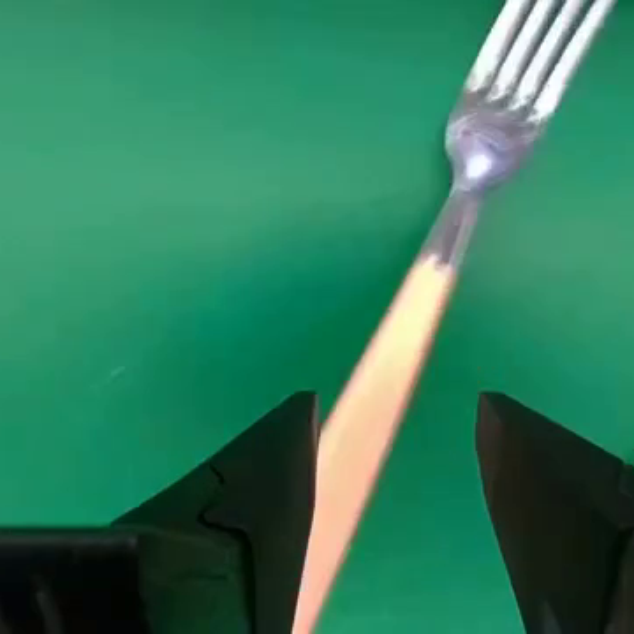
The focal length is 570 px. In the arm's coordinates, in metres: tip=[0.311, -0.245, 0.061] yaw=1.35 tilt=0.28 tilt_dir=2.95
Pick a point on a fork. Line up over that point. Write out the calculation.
Fork: pixel (388, 353)
Where the gripper would land: (375, 361)
Gap right in the image ~ 0.003 m
Gap up in the image ~ 0.003 m
Image right, in the arm's axes = (cos(yaw), sin(yaw)) = (cos(1.35), sin(1.35)) = (0.219, 0.976)
Image up, in the arm's axes = (-sin(yaw), cos(yaw)) = (-0.976, 0.219)
Move = gap right * image right + gap up * image up = 0.003 * (0.219, 0.976) + 0.003 * (-0.976, 0.219) = (-0.002, 0.004) m
Target = tip + move = (0.311, -0.245) + (-0.002, 0.004) = (0.309, -0.241) m
Distance to move = sqrt((-0.002)**2 + 0.004**2) = 0.004 m
Lined up already (within 0.02 m)? 0.004 < 0.02, so yes
